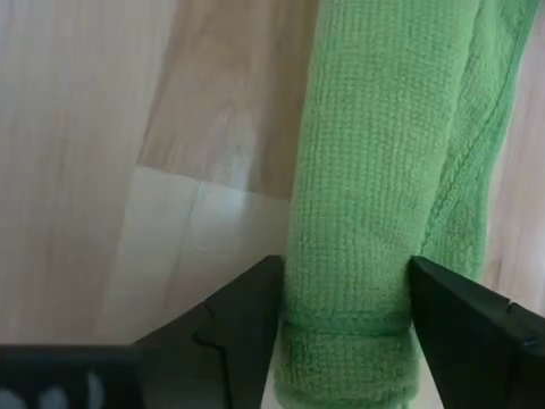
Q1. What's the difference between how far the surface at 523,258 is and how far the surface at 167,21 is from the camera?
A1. ~0.043 m

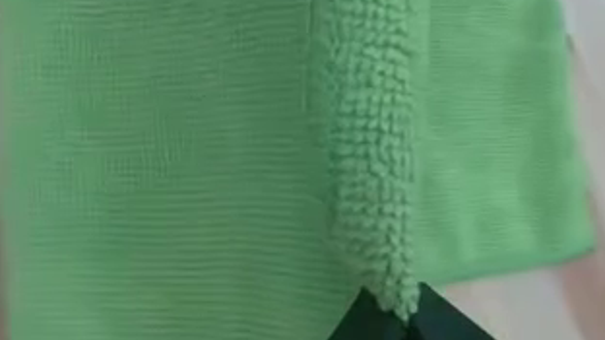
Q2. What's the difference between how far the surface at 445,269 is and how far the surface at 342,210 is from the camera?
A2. ~0.132 m

